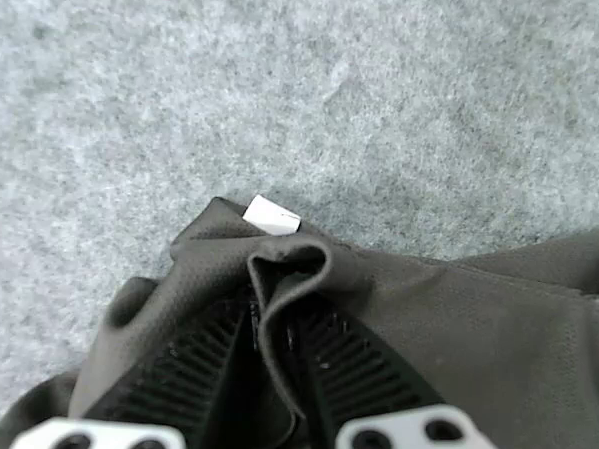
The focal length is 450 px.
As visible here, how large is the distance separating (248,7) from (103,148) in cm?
5.7

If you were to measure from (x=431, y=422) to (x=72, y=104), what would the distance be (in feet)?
0.39

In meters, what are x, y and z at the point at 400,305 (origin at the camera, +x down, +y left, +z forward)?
(0.023, -0.029, 0.131)

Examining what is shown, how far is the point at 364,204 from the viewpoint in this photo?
137mm

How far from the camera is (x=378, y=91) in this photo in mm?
134

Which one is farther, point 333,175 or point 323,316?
point 333,175

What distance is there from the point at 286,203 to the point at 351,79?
0.04 meters

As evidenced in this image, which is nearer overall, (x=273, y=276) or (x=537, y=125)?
(x=273, y=276)

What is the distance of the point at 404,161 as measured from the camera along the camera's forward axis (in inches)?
5.39

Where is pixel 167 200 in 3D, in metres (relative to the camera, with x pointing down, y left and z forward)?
(-0.007, 0.038, 0.131)

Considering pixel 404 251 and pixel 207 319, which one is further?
pixel 404 251

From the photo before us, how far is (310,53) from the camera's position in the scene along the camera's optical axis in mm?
131

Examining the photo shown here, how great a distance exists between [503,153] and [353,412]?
95 millimetres

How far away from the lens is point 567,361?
0.14 metres

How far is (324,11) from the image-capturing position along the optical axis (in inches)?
5.13

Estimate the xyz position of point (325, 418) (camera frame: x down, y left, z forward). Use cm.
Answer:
(3.5, -0.5, 8.2)

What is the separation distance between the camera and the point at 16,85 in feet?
0.41

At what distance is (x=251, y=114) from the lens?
131 millimetres

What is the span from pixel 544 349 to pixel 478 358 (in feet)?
0.07

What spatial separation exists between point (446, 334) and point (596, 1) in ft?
0.36

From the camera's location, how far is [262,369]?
11.8cm
